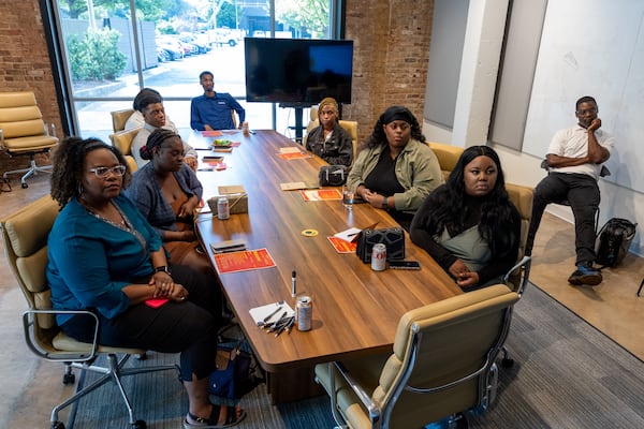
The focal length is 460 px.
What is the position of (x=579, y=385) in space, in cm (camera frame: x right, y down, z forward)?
(138, 92, 247)

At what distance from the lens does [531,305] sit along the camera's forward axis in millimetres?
3242

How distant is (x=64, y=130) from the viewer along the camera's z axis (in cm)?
625

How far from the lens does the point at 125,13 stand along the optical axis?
20.2 feet

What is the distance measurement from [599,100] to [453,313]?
393 centimetres

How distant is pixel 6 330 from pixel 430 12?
251 inches

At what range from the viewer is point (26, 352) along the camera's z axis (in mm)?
2654

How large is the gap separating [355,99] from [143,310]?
5696 millimetres

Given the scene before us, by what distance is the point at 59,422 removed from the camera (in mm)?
2098

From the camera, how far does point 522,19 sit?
516 cm

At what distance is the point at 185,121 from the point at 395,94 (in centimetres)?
319

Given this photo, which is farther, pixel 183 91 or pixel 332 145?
pixel 183 91

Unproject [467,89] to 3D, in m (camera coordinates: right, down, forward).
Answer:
(1.72, -1.48, 5.46)

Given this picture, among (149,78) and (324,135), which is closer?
(324,135)

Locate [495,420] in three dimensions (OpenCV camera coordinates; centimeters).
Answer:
(83, 99, 222)

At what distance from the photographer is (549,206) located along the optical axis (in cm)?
509

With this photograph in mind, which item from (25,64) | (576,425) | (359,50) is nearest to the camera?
(576,425)

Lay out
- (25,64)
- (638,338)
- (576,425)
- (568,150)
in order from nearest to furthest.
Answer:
(576,425) < (638,338) < (568,150) < (25,64)

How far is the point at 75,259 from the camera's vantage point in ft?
5.81

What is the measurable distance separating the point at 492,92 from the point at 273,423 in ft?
15.2

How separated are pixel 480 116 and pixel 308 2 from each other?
3039mm

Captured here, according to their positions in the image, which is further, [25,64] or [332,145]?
[25,64]

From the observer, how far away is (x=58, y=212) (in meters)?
2.08
